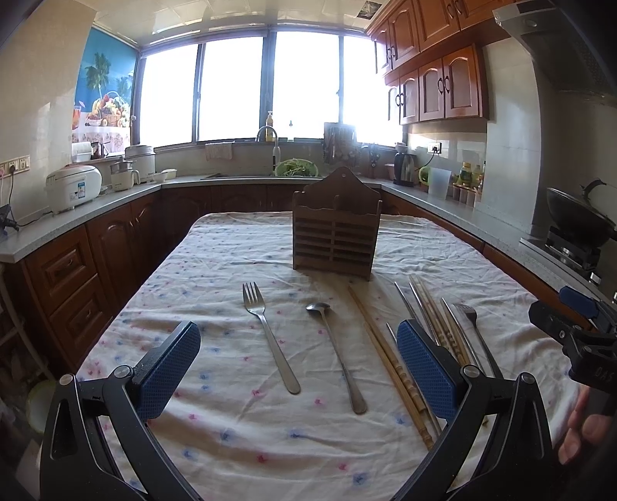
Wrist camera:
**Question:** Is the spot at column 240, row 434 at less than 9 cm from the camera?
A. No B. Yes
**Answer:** A

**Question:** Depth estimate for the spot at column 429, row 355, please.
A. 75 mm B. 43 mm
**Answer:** A

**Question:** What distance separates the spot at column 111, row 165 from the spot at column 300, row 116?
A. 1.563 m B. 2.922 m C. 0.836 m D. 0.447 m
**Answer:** A

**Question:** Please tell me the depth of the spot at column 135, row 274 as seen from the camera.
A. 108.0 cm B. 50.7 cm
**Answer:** A

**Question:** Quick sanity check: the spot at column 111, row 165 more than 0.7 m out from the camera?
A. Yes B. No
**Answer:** A

